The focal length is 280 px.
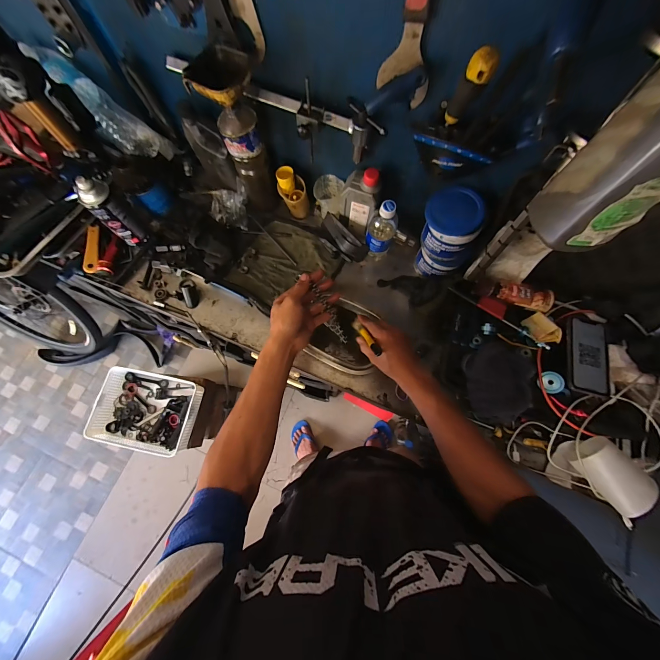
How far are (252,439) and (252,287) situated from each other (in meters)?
0.372

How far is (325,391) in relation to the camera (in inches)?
40.47

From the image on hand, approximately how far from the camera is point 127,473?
1.353 metres

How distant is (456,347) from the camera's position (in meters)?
0.586

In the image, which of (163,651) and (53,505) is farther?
(53,505)

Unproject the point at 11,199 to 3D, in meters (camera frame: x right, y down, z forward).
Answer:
(-0.723, -0.297, 0.642)

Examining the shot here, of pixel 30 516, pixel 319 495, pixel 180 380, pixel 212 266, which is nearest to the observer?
pixel 319 495

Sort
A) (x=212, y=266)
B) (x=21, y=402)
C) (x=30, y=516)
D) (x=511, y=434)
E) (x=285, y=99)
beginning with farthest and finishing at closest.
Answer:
(x=21, y=402), (x=30, y=516), (x=212, y=266), (x=511, y=434), (x=285, y=99)

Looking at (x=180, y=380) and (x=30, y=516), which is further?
(x=30, y=516)

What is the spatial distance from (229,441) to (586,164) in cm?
47.2

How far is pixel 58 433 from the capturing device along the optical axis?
4.758 ft

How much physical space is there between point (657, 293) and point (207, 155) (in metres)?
0.925

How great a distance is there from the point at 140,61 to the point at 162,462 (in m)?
1.469

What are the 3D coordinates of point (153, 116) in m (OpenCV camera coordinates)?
(-0.421, -0.510, 0.676)

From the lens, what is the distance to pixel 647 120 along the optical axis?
7.50 inches

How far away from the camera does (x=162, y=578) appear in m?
0.251

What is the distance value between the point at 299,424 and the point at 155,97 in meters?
1.263

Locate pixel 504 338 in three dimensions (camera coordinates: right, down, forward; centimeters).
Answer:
(36.6, 1.8, 59.2)

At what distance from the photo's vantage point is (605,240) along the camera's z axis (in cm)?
22.0

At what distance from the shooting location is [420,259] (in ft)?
2.148

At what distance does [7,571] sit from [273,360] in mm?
1844

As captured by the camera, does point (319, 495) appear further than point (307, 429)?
No

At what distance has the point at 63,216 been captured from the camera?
65.4cm
